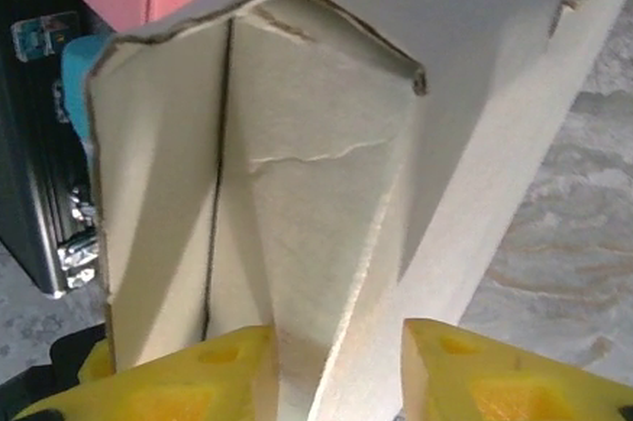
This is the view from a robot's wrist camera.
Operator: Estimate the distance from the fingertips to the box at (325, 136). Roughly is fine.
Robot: roughly 4 cm
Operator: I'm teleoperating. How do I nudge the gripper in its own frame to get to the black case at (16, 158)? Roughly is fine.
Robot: 22 cm left / 11 cm down / 28 cm forward
